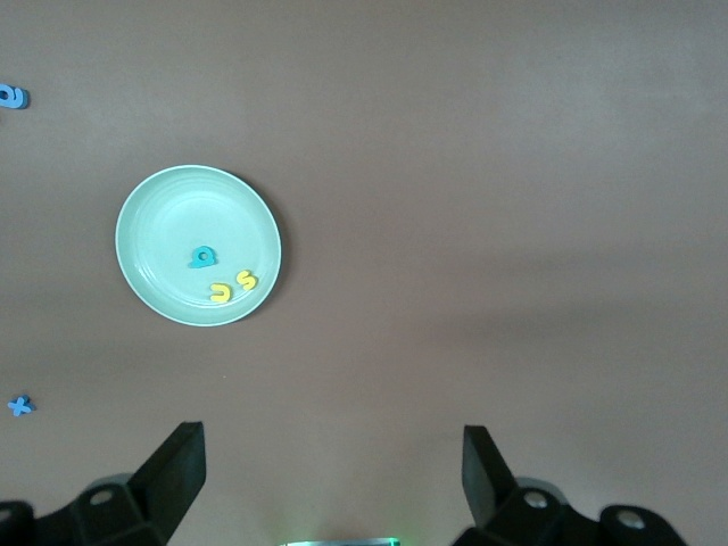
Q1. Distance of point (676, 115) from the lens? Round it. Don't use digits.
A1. twenty-one inches

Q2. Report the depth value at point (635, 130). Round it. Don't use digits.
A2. twenty-one inches

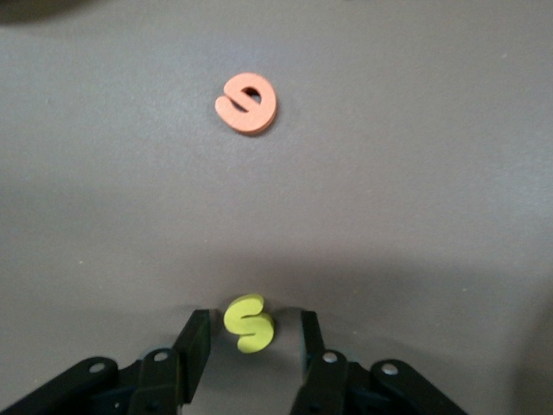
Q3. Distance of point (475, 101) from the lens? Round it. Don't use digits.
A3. six inches

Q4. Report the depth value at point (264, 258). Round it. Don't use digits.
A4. six inches

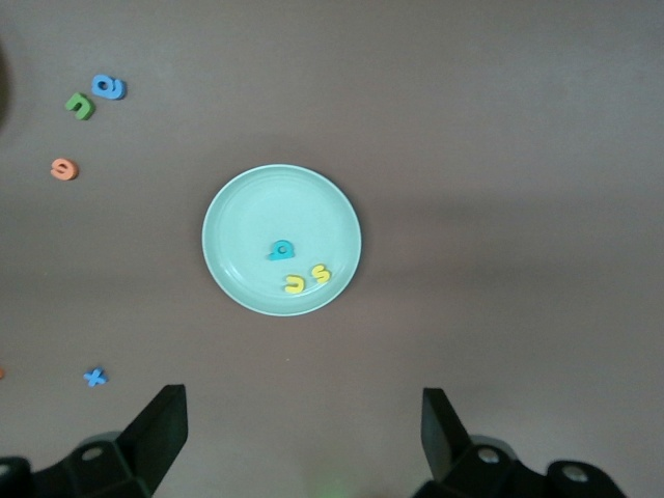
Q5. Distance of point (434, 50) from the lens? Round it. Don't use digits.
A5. nineteen inches

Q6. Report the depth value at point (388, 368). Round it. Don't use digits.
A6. twenty-three inches

